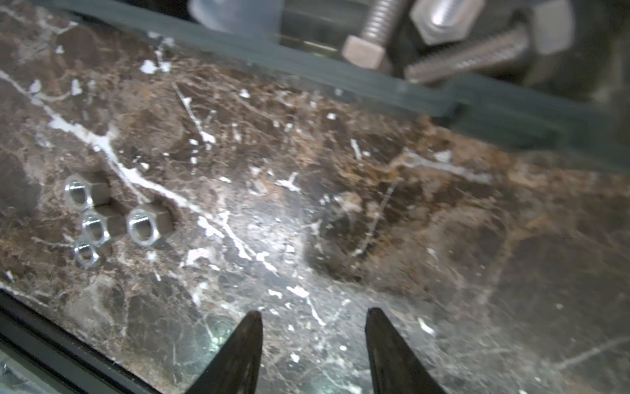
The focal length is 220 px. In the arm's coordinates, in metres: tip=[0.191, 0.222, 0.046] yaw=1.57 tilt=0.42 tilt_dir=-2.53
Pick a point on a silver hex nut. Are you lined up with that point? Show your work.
Silver hex nut: at (101, 222)
Where the gripper would land: (328, 278)
Error right in the picture ≈ -0.151 m
Error up in the picture ≈ 0.027 m
Picture right, in the arm's axes = (cos(yaw), sin(yaw)) = (cos(1.57), sin(1.57)) = (0.001, 1.000)
Picture up, in the arm's axes = (-sin(yaw), cos(yaw)) = (-1.000, 0.001)
Move = error right · picture right + error up · picture up = -0.151 · (0.001, 1.000) + 0.027 · (-1.000, 0.001) = (-0.027, -0.151) m
New position = tip + move = (0.191, 0.222) + (-0.027, -0.151) = (0.164, 0.071) m
Length of the move = √((-0.027)² + (-0.151)²) = 0.153 m
Lined up (within 0.02 m)? 0.153 ≥ 0.02, so no
